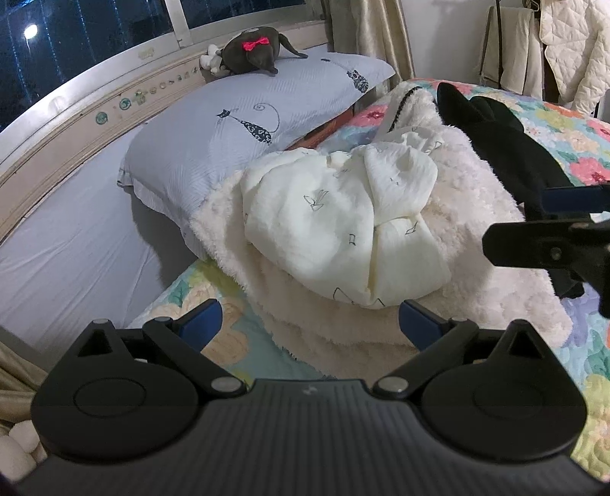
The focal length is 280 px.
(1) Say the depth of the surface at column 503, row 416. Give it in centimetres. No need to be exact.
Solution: 4 cm
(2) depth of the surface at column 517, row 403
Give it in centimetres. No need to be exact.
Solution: 5 cm
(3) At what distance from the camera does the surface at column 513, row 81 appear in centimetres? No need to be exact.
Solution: 86 cm
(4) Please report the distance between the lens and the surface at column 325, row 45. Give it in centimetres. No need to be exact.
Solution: 103 cm
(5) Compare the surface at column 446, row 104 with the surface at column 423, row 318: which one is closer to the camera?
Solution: the surface at column 423, row 318
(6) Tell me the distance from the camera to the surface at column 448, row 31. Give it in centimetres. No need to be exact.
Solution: 111 cm
